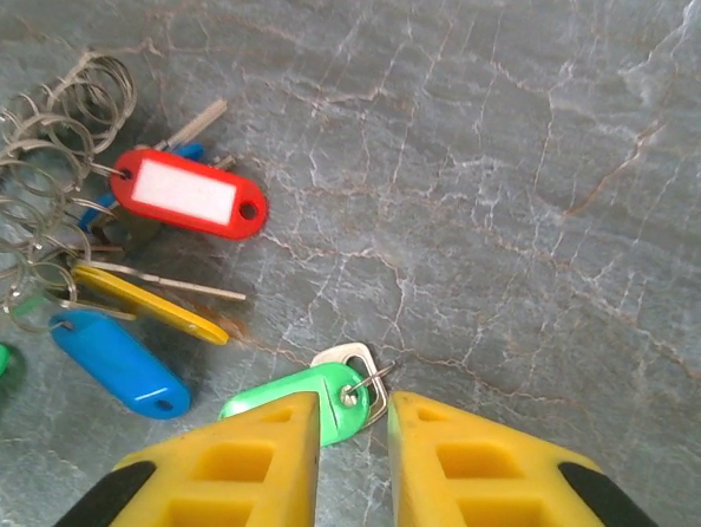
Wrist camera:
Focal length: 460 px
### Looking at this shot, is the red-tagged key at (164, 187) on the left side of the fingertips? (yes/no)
Yes

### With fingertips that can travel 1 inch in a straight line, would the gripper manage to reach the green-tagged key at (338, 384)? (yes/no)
No

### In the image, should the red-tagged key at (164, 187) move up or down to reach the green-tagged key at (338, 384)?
Down

